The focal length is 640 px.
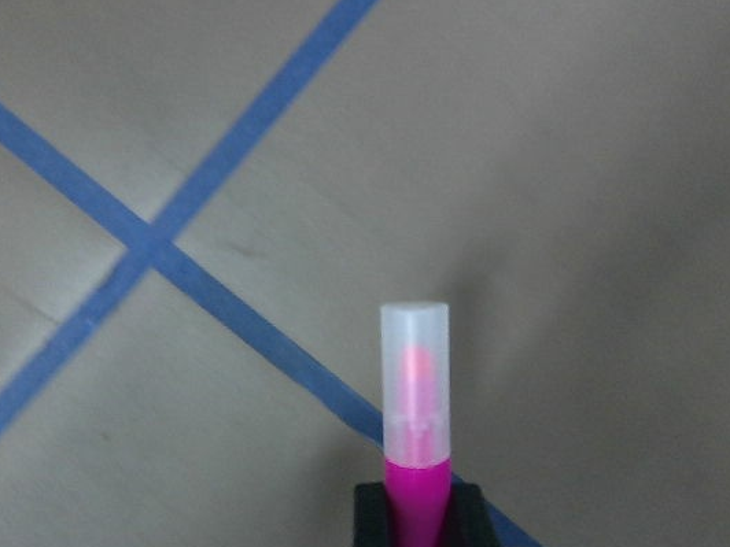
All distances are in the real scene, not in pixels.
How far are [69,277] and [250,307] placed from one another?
0.197 ft

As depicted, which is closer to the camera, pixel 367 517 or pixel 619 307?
pixel 367 517

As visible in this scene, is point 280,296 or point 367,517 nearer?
point 367,517

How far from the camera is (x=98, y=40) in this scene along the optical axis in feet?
0.684

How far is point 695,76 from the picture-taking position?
0.692 feet

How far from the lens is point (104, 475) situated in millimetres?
211

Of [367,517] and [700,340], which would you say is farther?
[700,340]

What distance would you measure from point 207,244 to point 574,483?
0.146 meters

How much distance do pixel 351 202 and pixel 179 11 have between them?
83 mm

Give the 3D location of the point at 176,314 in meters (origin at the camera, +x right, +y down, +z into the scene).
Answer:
(-0.062, 0.014, 0.210)

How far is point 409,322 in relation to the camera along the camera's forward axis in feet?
0.472

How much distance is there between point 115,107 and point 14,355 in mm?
88

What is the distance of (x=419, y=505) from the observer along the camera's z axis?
0.143 metres

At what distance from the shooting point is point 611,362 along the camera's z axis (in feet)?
0.696

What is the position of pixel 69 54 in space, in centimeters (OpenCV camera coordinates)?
(-9.6, -7.1, 20.8)

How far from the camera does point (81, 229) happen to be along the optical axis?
0.209 m

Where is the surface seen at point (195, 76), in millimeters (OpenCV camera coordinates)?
(-55, -64, 209)

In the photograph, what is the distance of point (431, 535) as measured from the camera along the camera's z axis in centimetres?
13.0

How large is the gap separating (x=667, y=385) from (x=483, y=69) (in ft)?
0.401

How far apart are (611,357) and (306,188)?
0.116 m

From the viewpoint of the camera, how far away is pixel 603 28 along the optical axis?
0.210 m
